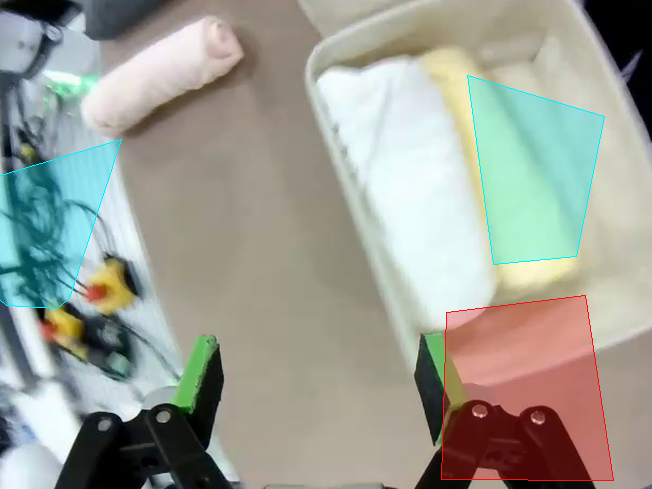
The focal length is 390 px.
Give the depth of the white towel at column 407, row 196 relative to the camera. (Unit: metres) 0.264 metres.
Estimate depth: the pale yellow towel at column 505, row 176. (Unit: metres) 0.291 metres.
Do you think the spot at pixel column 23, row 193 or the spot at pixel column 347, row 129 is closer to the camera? The spot at pixel column 347, row 129.
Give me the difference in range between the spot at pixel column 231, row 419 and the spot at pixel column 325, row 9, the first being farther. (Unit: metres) 0.088 metres.
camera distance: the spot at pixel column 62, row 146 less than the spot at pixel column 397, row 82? No.
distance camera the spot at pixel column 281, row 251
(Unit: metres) 0.422 metres.
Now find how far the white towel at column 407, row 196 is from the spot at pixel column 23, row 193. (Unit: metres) 0.944 metres.
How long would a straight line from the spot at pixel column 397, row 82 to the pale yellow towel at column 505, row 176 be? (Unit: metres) 0.122 metres.
